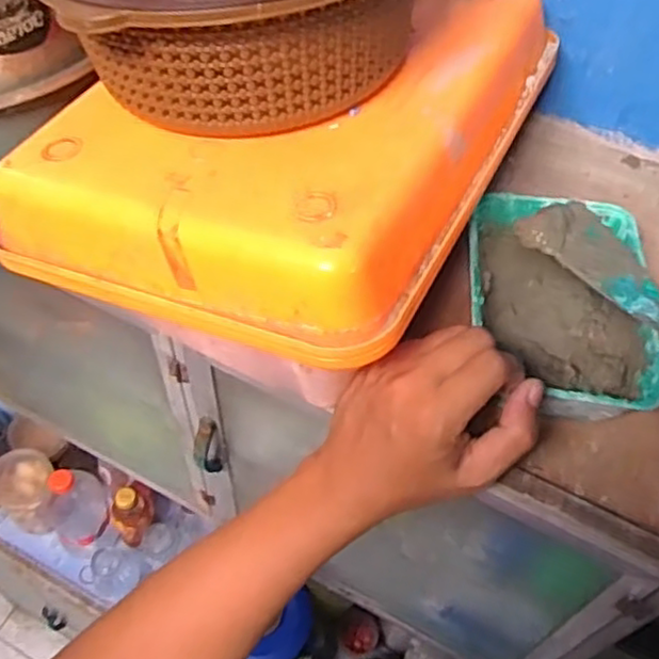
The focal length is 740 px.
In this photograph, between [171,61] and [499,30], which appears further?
[499,30]

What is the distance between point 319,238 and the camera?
34.6 cm

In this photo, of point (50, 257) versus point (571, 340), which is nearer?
point (50, 257)

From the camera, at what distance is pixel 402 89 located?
0.441 meters

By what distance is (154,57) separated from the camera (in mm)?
378

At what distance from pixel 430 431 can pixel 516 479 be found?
8.6 centimetres

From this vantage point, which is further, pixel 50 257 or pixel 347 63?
pixel 50 257

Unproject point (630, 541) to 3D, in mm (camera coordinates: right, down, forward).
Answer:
(170, 119, 417)

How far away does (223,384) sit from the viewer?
0.535 meters

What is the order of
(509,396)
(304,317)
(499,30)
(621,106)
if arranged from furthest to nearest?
(621,106)
(499,30)
(509,396)
(304,317)

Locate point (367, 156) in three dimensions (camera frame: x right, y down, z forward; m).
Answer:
(0.020, -0.091, 0.390)

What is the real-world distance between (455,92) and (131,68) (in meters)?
0.184

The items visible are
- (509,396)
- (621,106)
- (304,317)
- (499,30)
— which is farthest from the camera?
(621,106)

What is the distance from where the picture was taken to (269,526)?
17.21 inches

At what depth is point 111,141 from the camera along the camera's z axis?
1.407 ft

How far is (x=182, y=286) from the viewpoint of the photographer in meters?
0.388

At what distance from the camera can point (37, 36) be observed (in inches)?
18.35

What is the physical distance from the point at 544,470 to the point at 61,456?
3.007 ft

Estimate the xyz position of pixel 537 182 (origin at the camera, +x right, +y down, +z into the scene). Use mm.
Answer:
(170, -120, 606)

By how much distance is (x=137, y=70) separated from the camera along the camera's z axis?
391 mm

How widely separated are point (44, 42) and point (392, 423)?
12.81 inches

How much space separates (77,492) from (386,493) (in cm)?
84.5

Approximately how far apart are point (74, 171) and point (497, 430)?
0.273 metres
